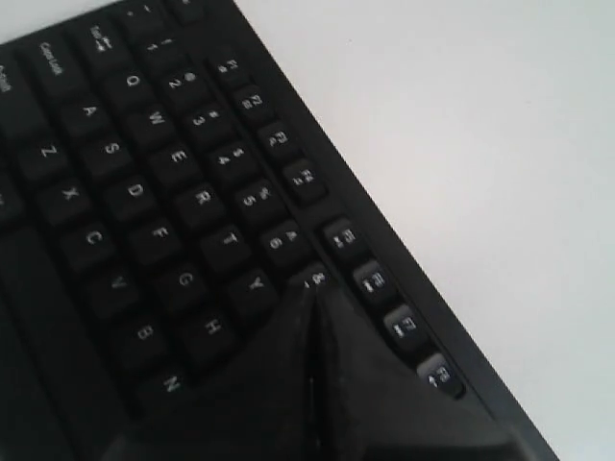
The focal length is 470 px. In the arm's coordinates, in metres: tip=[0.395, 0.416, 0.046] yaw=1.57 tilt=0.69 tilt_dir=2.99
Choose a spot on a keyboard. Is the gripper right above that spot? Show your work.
Keyboard: at (176, 189)
Going straight down, the gripper lands at: (295, 349)
Offset right in the picture: about -0.044 m
Offset up in the picture: about 0.054 m
Picture right, in the arm's axes = (cos(yaw), sin(yaw)) = (cos(1.57), sin(1.57)) = (0.001, 1.000)
Picture up, in the arm's axes = (-sin(yaw), cos(yaw)) = (-1.000, 0.001)
Move = offset right * picture right + offset up * picture up = -0.044 * (0.001, 1.000) + 0.054 * (-1.000, 0.001) = (-0.054, -0.044) m
Goal = tip + move = (0.395, 0.416) + (-0.054, -0.044) = (0.341, 0.372) m
Distance to move = sqrt((-0.054)^2 + (-0.044)^2) = 0.070 m
Lined up (within 0.02 m)? 0.070 >= 0.02, so no
